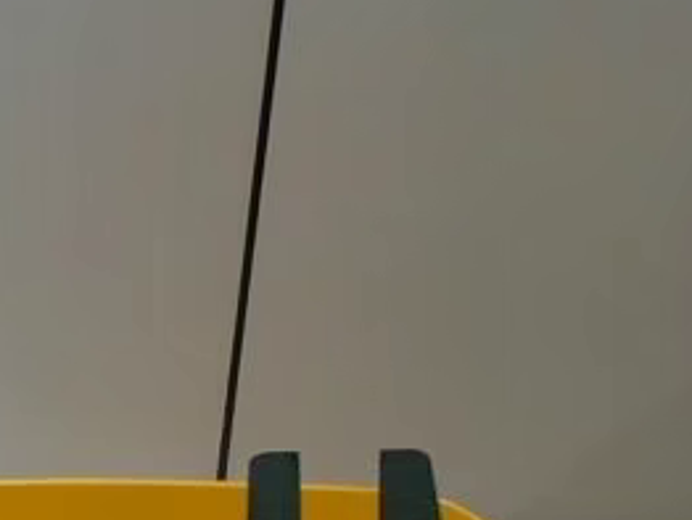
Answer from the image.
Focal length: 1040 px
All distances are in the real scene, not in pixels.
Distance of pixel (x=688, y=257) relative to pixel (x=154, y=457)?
24.5 cm
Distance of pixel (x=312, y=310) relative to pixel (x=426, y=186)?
7.0 cm
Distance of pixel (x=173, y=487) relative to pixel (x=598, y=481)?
26.5 cm
